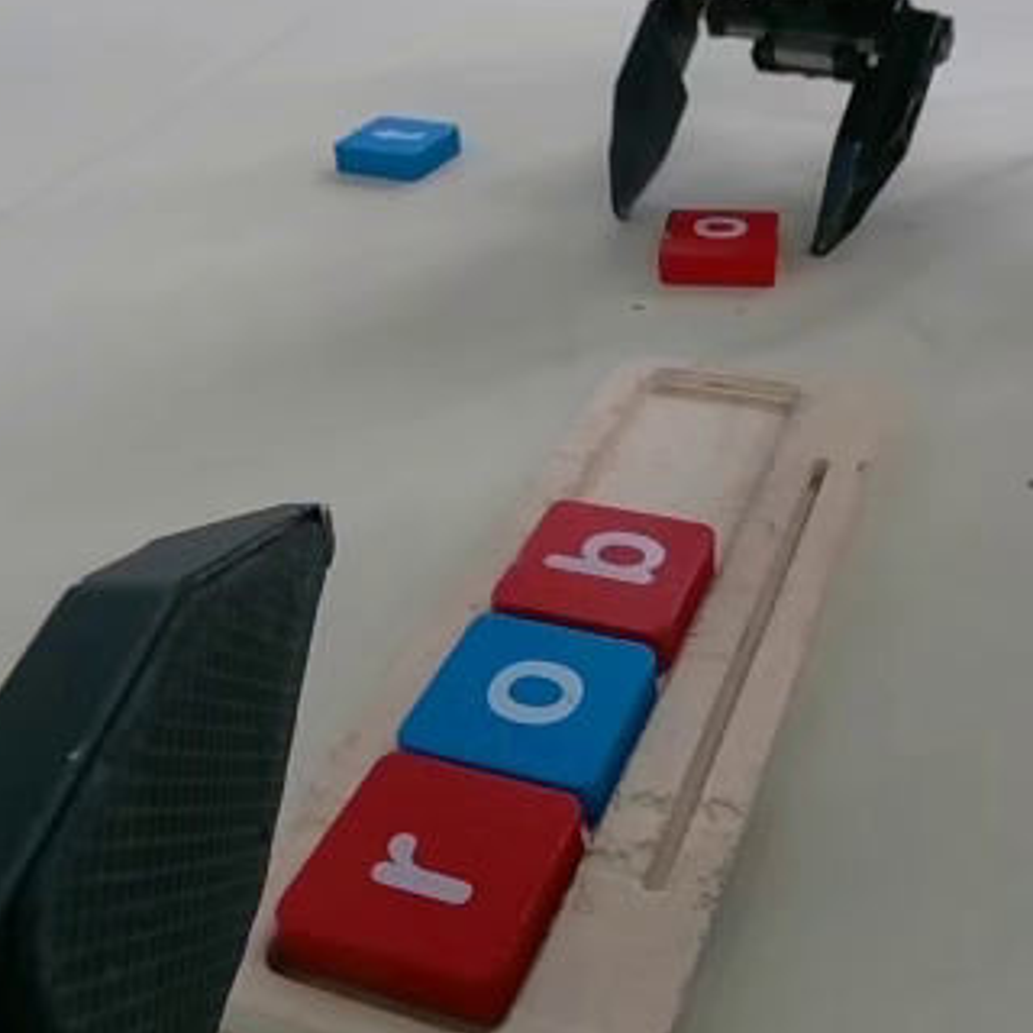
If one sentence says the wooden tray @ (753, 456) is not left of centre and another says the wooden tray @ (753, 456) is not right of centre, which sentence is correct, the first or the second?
the first
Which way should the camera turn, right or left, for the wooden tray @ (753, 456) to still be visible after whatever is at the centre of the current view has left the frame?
right
